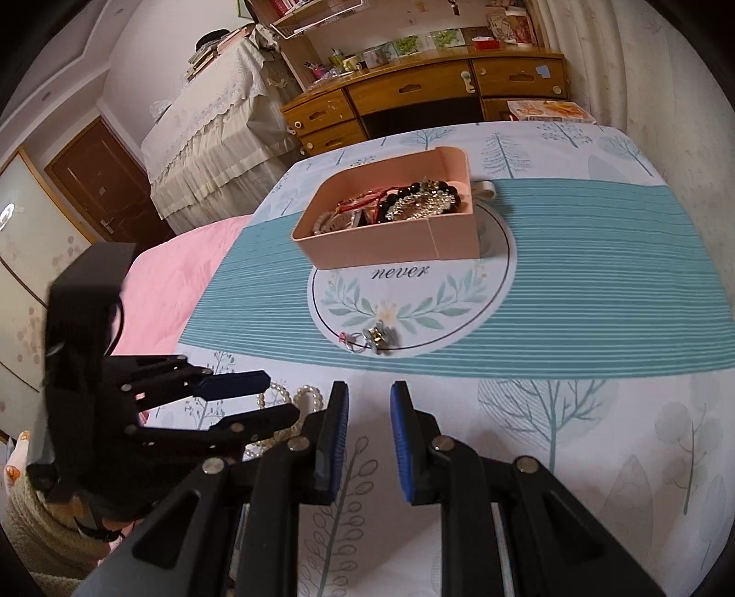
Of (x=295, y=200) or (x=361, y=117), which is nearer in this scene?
(x=295, y=200)

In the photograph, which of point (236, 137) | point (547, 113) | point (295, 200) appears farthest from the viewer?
point (236, 137)

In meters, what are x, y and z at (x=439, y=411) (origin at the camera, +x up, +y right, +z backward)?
(-0.062, 0.046, -0.172)

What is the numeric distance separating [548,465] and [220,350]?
0.331 m

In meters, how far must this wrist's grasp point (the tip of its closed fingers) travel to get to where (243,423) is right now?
0.078

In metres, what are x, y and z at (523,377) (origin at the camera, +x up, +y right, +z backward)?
(-0.040, 0.101, -0.161)

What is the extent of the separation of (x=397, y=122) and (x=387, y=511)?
4.413ft

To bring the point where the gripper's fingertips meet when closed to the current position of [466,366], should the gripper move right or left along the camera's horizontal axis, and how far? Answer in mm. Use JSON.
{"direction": "right", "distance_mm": 65}

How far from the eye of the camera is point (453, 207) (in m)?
0.250

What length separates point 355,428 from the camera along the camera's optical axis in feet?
0.615

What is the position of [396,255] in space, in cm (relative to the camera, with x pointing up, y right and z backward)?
(5.5, 2.5, -24.8)

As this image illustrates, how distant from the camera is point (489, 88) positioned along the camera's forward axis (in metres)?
0.675

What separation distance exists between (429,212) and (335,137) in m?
1.108

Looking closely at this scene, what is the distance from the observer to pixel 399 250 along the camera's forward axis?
242mm

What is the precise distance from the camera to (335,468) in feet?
0.235

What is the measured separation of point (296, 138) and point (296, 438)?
148.7 cm

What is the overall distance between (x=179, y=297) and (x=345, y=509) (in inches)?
32.72

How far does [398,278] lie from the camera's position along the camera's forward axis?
247mm

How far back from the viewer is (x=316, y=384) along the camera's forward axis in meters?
0.220

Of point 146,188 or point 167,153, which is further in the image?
point 146,188

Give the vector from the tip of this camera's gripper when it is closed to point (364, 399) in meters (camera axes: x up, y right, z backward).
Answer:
(-0.024, -0.004, -0.068)

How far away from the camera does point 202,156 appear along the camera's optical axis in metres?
1.202

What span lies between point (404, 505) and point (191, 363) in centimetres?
30.6

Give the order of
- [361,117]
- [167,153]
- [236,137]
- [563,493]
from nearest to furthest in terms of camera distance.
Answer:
[563,493]
[361,117]
[236,137]
[167,153]

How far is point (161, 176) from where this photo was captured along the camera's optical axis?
1.493 meters

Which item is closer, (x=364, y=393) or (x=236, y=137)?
(x=364, y=393)

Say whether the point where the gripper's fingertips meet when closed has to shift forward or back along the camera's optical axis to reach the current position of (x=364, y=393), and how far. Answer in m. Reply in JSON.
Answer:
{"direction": "forward", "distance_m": 0.071}
